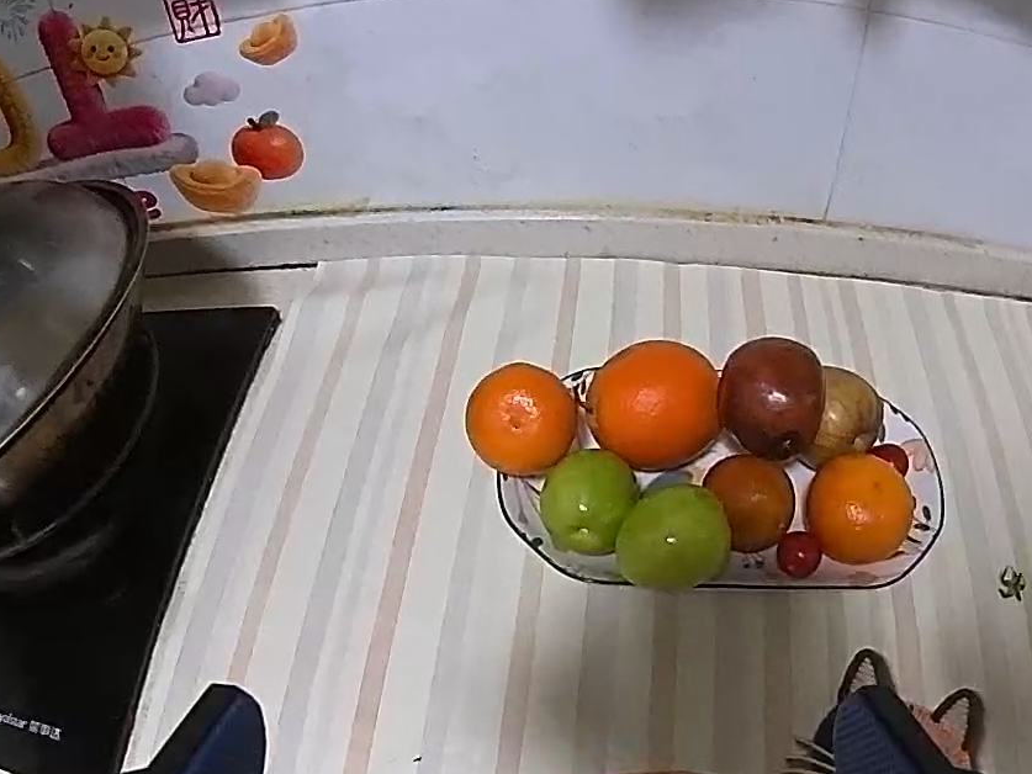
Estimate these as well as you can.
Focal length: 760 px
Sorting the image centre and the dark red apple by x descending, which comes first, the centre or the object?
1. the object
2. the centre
1. the object
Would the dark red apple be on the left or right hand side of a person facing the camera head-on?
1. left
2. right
1. left
